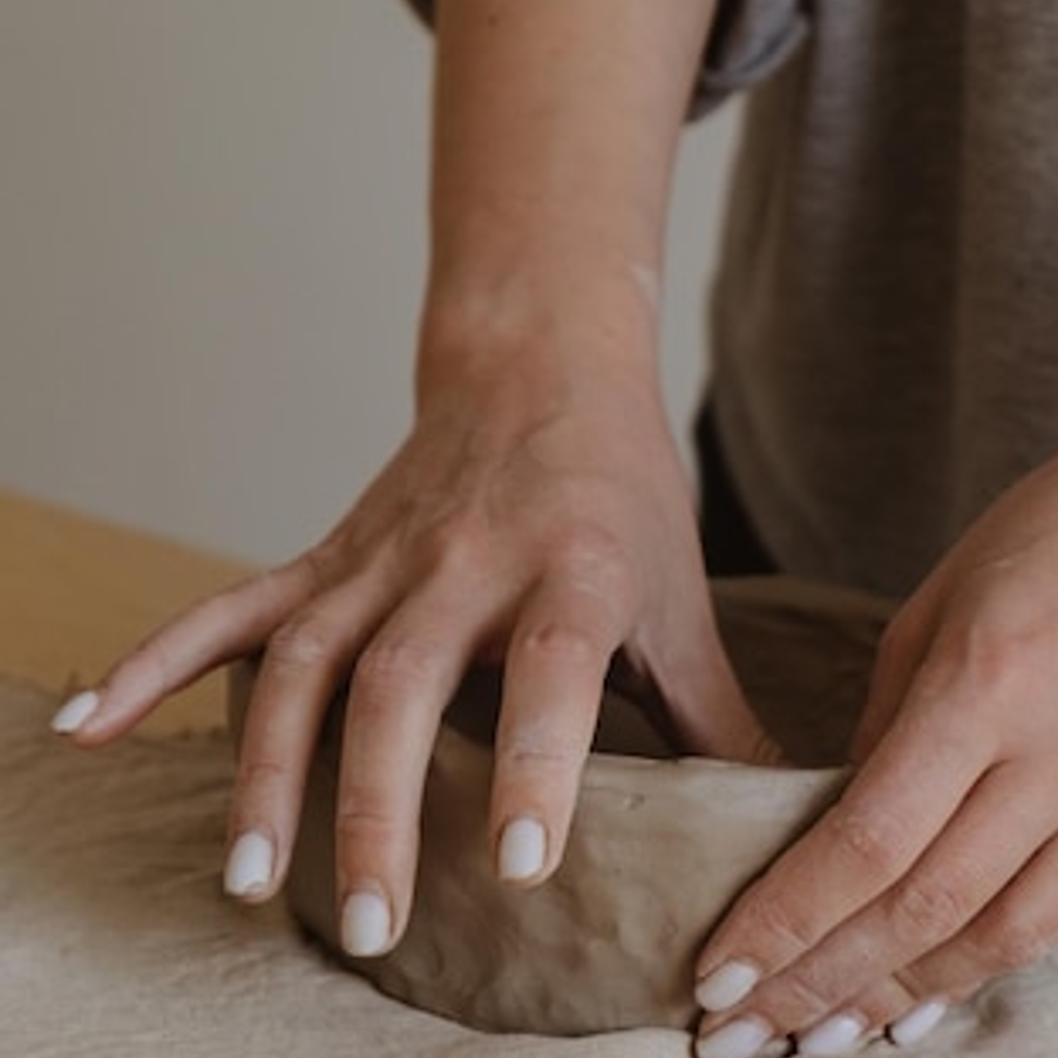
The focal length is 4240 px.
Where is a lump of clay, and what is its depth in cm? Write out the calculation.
Pixel: (618, 832)
Opposite edges: (367, 974), (883, 622)
Apparent size = sqrt((883 - 367)**2 + (974 - 622)**2) = 625 px
Real size ~ 16.5 cm
Depth = focal length * real size / apparent size = 4240 * 16.5 / 625 = 111.9 cm
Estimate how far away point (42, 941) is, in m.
1.156
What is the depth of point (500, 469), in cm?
121.2
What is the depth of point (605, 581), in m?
1.167
